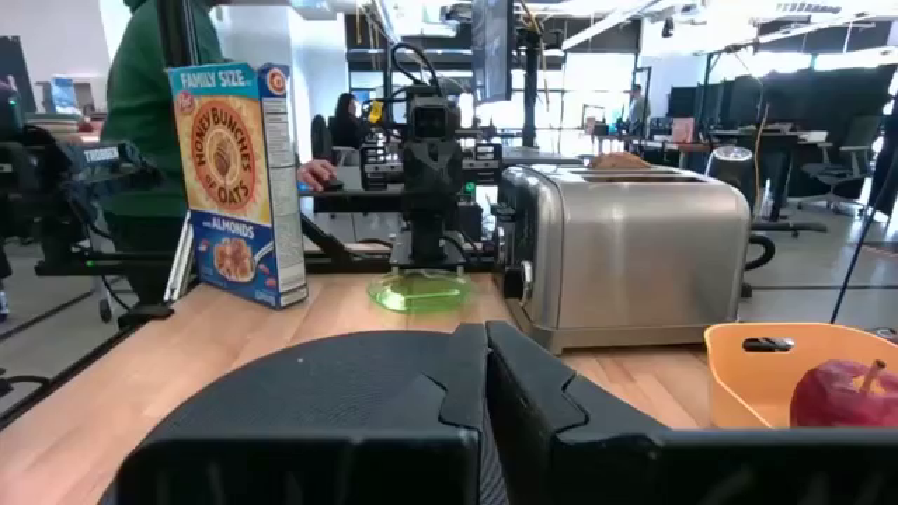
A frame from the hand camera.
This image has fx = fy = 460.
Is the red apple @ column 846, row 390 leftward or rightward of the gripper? right
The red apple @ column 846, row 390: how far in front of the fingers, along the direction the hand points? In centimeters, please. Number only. 15.7
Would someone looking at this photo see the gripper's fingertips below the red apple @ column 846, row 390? no
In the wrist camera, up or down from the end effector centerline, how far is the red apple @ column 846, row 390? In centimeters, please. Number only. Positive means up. -13.5
